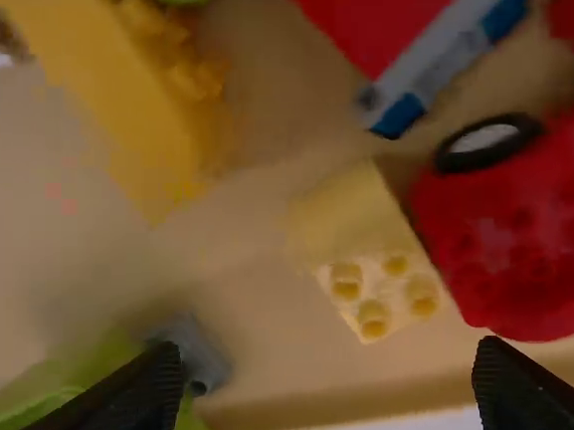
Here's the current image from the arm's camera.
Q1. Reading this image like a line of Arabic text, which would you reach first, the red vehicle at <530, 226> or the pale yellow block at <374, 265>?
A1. The red vehicle.

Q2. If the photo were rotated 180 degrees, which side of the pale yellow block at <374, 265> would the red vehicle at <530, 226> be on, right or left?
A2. Left.

